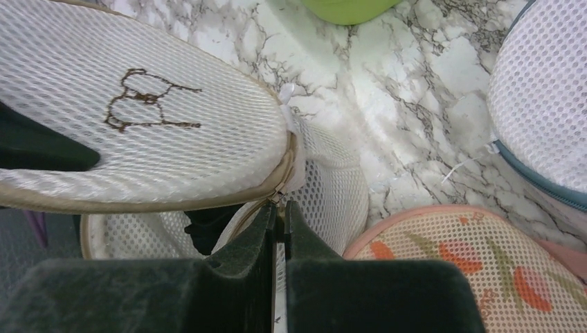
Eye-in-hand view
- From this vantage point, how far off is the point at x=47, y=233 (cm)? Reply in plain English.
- The depth of the point at x=47, y=233 is 40.8 centimetres.
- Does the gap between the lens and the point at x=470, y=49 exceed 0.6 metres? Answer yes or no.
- no
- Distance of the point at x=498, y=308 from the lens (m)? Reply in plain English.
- The point at x=498, y=308 appears at a camera distance of 0.197 metres.
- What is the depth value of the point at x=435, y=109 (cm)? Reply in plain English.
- From the lens, the point at x=435, y=109 is about 28.1 centimetres away.
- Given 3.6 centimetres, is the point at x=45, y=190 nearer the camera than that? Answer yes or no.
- no
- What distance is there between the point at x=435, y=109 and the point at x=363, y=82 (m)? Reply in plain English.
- Measured in 3D, the distance from the point at x=435, y=109 to the point at x=363, y=82 is 0.075 metres.
